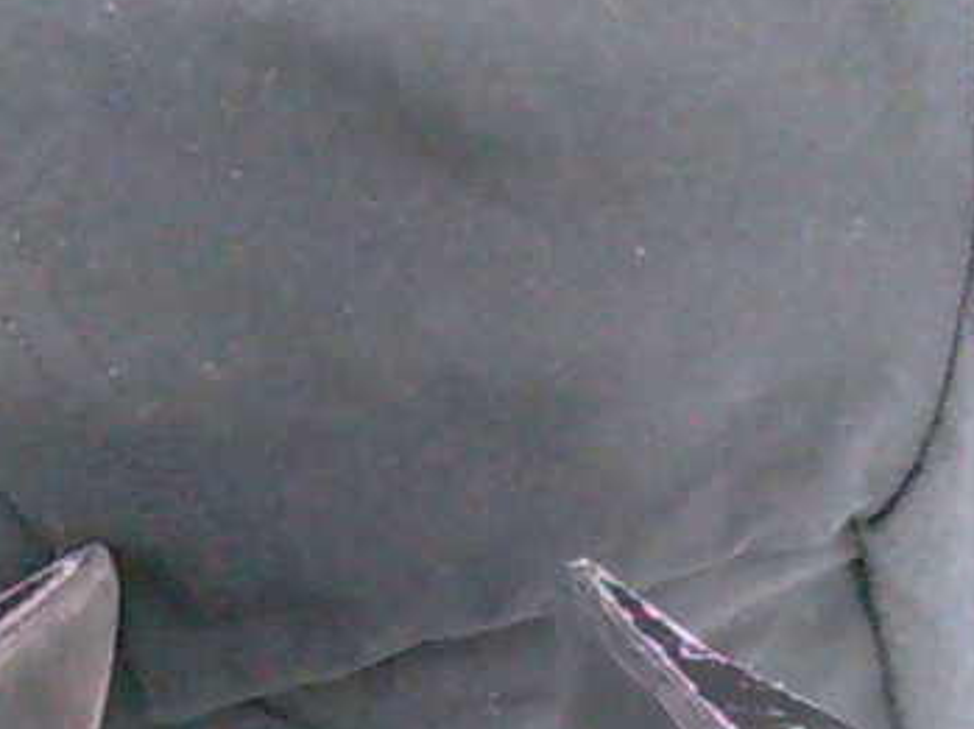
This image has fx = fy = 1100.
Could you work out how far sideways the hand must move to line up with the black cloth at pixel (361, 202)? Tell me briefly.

0.004 m to the right, roughly.

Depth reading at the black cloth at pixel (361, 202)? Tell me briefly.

Approximately 0.147 m.

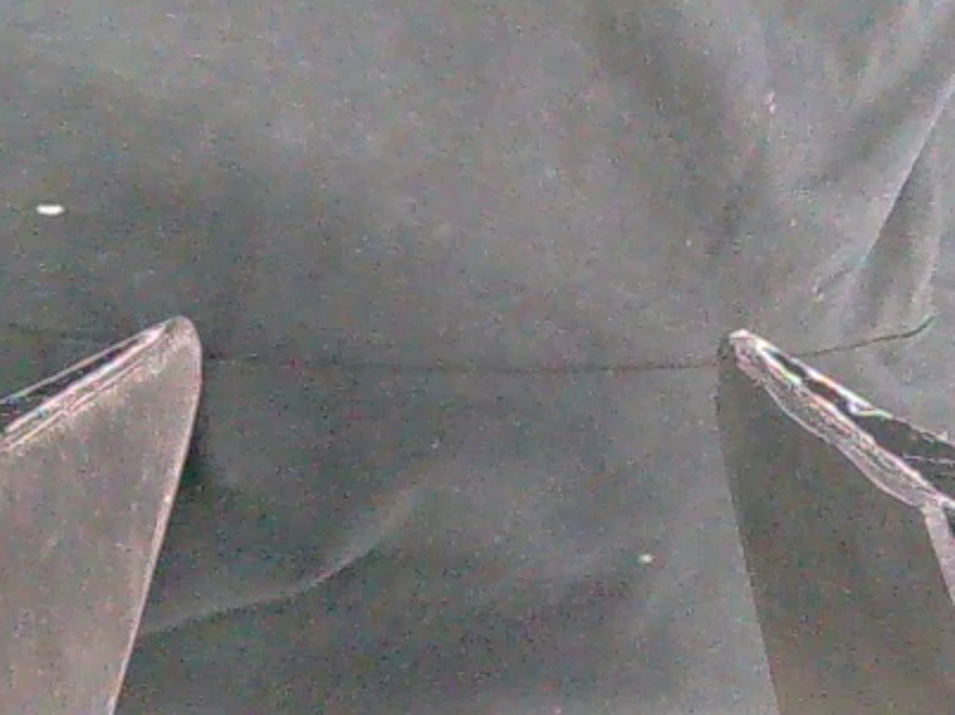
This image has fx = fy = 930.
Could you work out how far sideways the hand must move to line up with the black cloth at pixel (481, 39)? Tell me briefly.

0.003 m to the right, roughly.

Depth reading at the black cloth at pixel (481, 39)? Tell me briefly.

Approximately 0.185 m.

